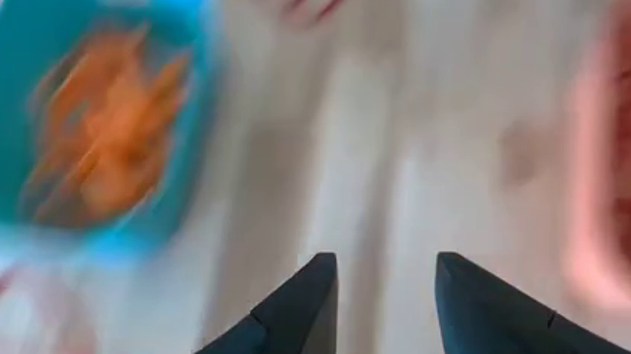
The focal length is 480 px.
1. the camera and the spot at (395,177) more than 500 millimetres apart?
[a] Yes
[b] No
[b] No
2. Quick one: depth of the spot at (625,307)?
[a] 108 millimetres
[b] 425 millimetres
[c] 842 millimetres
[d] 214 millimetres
[d] 214 millimetres
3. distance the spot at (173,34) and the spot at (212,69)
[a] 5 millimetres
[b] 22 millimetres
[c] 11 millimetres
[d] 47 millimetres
[d] 47 millimetres
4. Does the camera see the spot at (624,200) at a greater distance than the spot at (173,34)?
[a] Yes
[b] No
[b] No
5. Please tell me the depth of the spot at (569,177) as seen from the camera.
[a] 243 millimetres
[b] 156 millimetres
[a] 243 millimetres
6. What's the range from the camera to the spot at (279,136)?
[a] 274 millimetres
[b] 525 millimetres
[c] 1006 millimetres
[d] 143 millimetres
[a] 274 millimetres
